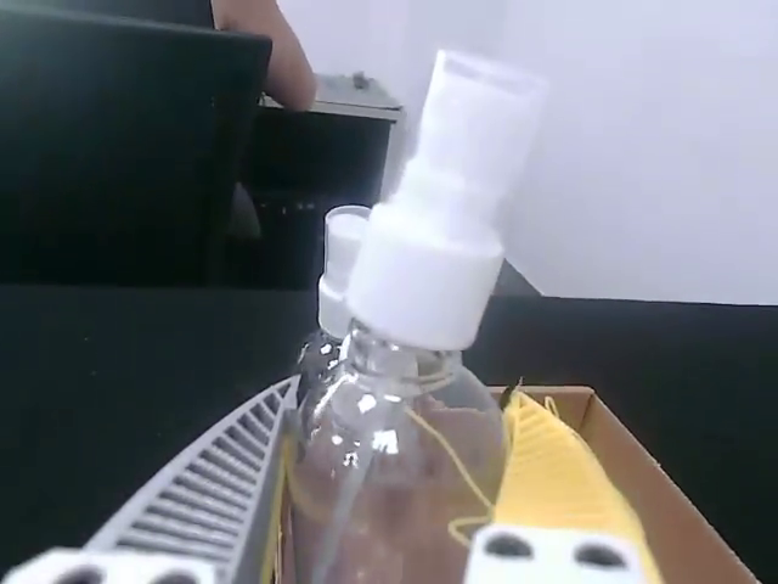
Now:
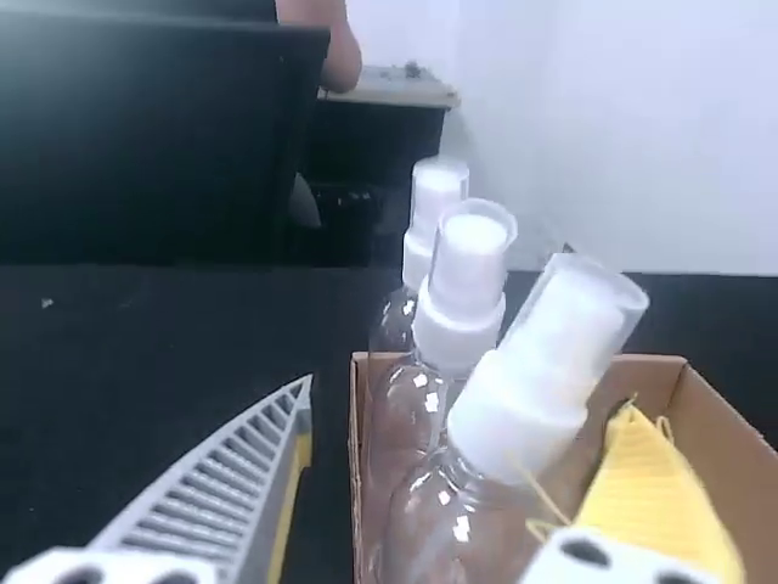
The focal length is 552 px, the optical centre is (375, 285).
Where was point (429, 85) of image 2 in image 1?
[377, 97]
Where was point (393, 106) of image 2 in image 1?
[339, 116]
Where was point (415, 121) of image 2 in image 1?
[361, 132]
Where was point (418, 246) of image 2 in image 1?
[332, 292]
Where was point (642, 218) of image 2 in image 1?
[572, 240]
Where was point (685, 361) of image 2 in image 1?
[592, 392]
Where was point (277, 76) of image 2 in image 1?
[216, 85]
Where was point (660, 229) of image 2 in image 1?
[588, 251]
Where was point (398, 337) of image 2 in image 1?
[315, 378]
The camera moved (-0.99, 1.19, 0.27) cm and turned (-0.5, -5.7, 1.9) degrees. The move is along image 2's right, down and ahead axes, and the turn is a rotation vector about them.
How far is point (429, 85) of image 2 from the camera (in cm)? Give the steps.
In image 1: (377, 97)
Lens distortion: small
Without the rotation = (377, 97) rotated by (0.5, 5.7, -1.9) degrees = (426, 90)
Disparity in y = 90 - 85 = 5 px, too small to triangulate
Depth ≈ 141.6 cm
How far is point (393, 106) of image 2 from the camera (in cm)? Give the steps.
In image 1: (339, 116)
Lens distortion: small
Without the rotation = (339, 116) rotated by (0.5, 5.7, -1.9) degrees = (388, 111)
Disparity in x = 388 - 393 = -5 px, too small to triangulate
Depth ≈ 138.1 cm
